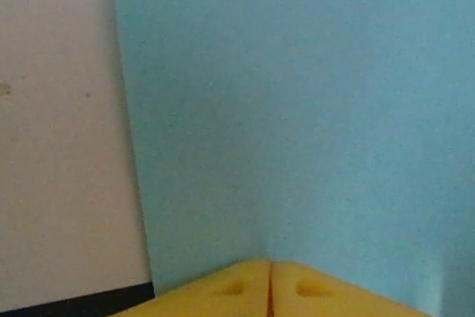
Along where the gripper points, the separation between its tips and the light-blue paper sheet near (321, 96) is 1.8 cm.
In the gripper's frame, the light-blue paper sheet sits relative to its pointing line, up or down, at 2.8 cm up.
The TCP must translate sideways to align with the light-blue paper sheet, by 1.0 cm right.
